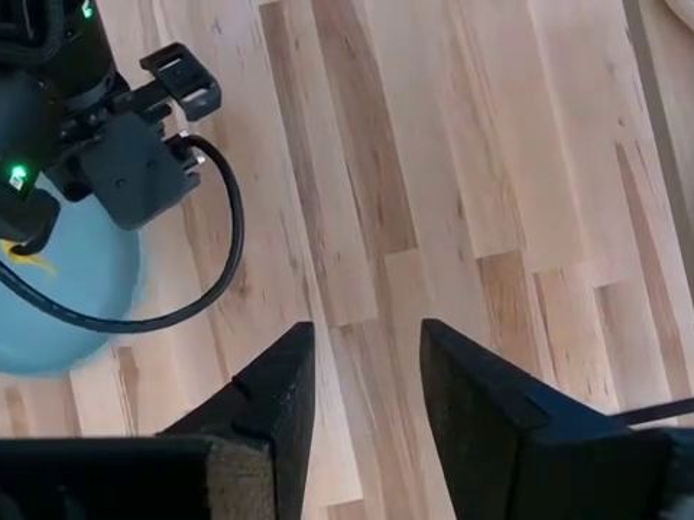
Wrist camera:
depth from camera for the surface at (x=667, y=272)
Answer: 15.8 inches
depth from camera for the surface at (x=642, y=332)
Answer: 15.7 inches
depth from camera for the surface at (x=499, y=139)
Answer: 15.7 inches
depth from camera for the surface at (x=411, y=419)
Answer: 15.5 inches
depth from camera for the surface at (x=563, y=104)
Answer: 15.8 inches
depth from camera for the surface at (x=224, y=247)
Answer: 15.4 inches
